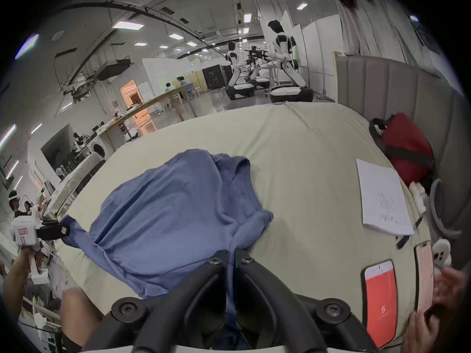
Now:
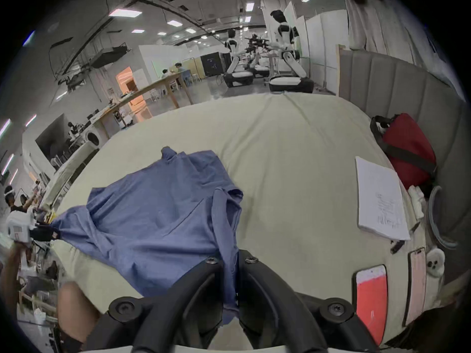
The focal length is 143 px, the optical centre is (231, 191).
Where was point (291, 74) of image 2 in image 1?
[291, 84]
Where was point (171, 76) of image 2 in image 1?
[174, 89]
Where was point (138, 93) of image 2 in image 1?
[142, 106]
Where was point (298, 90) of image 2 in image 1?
[298, 99]
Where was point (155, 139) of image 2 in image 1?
[161, 150]
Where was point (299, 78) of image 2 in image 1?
[299, 88]
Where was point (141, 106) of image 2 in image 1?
[146, 119]
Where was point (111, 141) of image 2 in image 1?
[117, 153]
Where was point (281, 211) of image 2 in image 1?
[288, 214]
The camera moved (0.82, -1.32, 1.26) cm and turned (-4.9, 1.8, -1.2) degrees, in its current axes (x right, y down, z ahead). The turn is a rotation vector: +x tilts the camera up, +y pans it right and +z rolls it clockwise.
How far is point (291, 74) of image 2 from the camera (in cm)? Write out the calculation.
Same point in image 1: (291, 84)
Lens distortion: too large to triangulate
Depth by eye ≈ 167.8 cm
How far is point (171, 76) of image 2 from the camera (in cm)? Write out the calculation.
Same point in image 1: (174, 89)
Lens distortion: too large to triangulate
Depth by eye ≈ 128.6 cm
